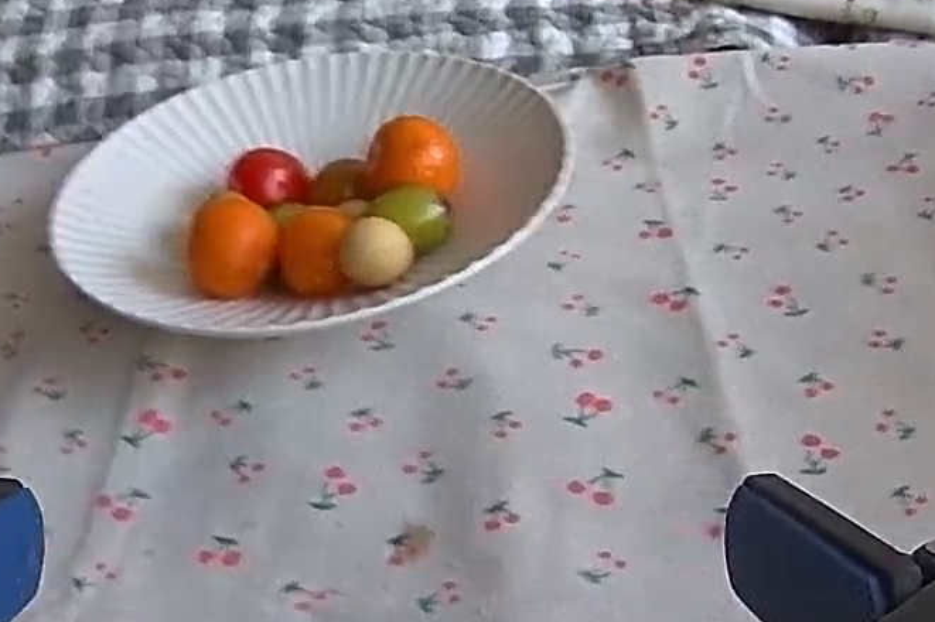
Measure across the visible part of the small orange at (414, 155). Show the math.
True size ≈ 3.7 cm
Edge pixels: (369, 152), (459, 159)
Apparent size = √((459 − 369)² + (159 − 152)²) = 90 px
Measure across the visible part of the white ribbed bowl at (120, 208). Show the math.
True size ≈ 21.2 cm
Edge pixels: (50, 245), (564, 142)
Apparent size = √((564 − 50)² + (245 − 142)²) = 524 px
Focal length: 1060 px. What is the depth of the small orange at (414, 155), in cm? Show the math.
Distance from the camera = focal length × true size / apparent size = 1060 × 3.7 / 90 = 43.6 cm
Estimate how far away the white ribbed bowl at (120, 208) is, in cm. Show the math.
Distance from the camera = focal length × true size / apparent size = 1060 × 21.2 / 524 = 42.9 cm
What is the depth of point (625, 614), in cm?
27.2
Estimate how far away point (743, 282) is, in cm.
39.1
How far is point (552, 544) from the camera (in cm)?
29.8
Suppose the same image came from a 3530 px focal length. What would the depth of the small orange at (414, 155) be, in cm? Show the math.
Distance from the camera = focal length × true size / apparent size = 3530 × 3.7 / 90 = 145.1 cm
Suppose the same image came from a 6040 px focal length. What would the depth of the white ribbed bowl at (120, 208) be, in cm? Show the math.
Distance from the camera = focal length × true size / apparent size = 6040 × 21.2 / 524 = 244.4 cm
